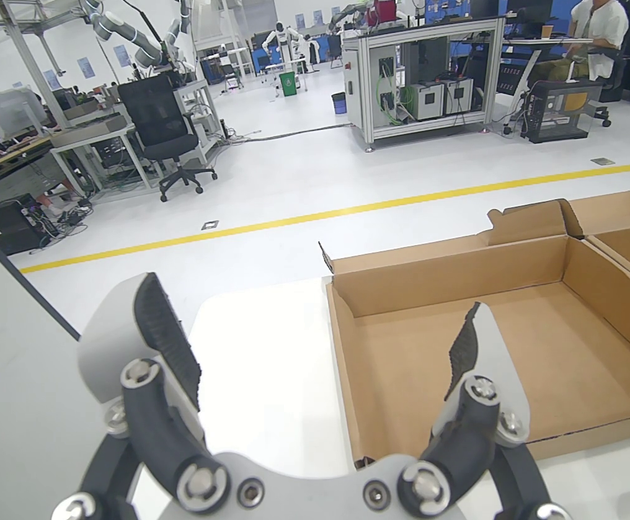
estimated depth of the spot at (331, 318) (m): 0.322
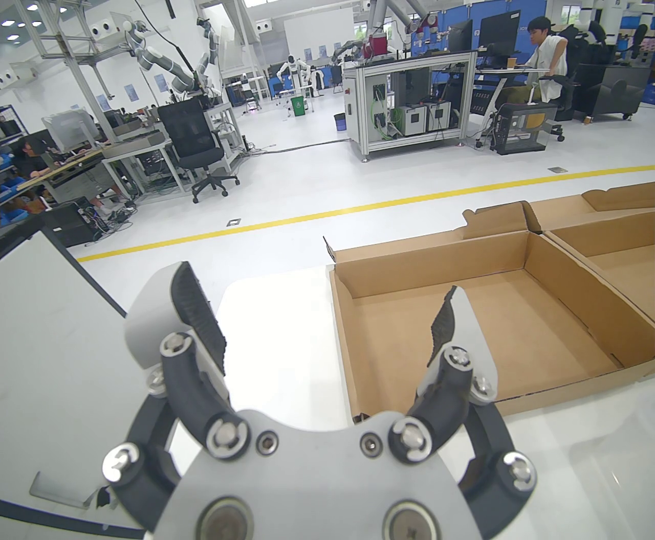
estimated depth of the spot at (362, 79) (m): 2.447
